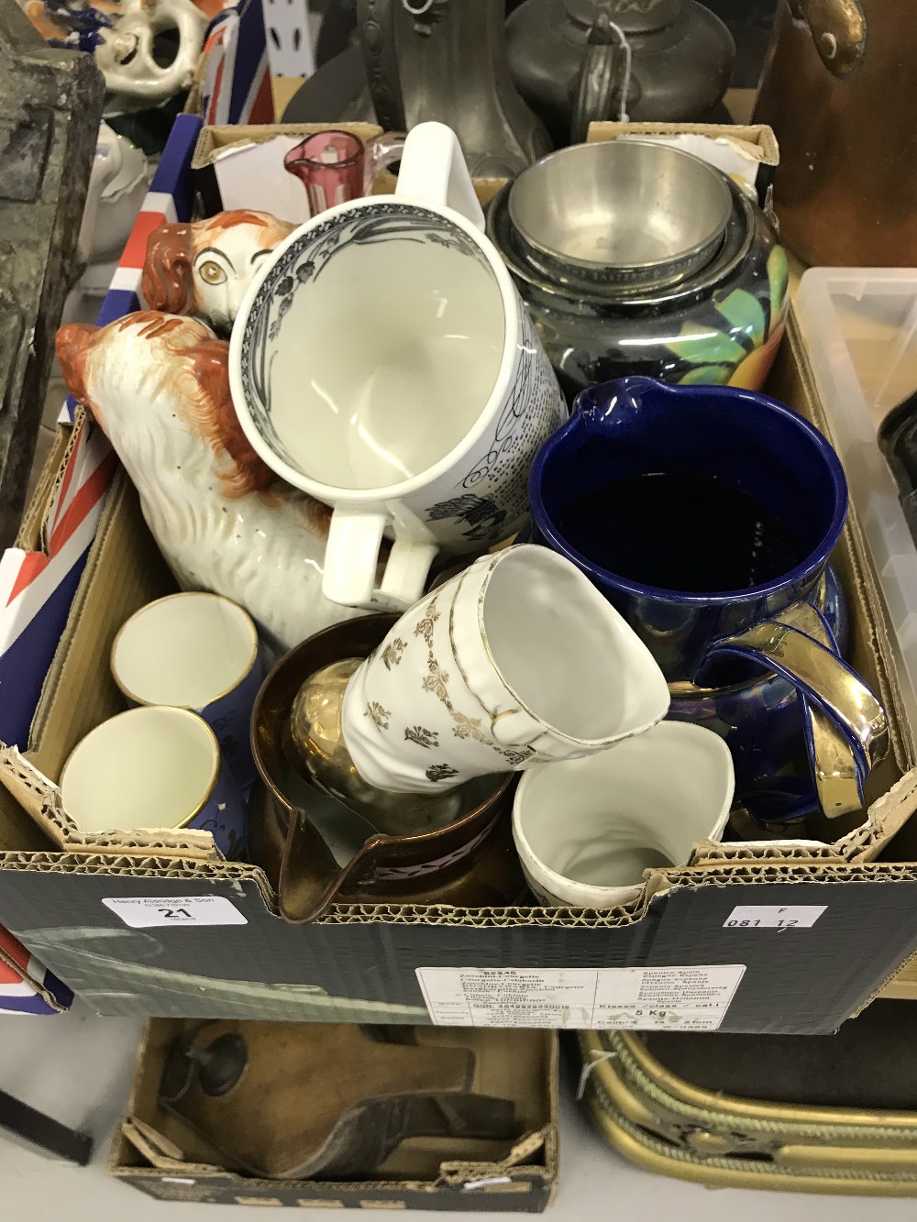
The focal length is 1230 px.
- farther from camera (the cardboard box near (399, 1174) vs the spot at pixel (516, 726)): The cardboard box near (399, 1174)
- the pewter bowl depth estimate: 62 centimetres
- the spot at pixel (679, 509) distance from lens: 54 centimetres
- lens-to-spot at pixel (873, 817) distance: 45 centimetres
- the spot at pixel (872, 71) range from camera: 64 centimetres
